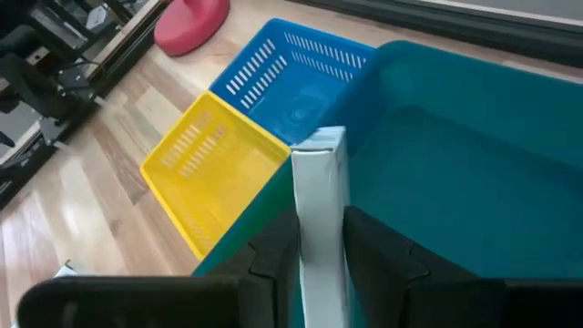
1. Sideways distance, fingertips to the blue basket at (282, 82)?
left: 2.3 cm
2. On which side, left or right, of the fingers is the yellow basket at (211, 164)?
left
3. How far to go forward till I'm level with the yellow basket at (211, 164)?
23.5 cm
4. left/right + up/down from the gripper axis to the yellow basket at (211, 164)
left: 10.7 cm, down: 6.7 cm
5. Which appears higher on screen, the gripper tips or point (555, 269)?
the gripper tips
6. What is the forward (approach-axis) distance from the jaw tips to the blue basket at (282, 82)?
27.8 cm
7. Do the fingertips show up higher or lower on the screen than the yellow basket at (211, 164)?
lower
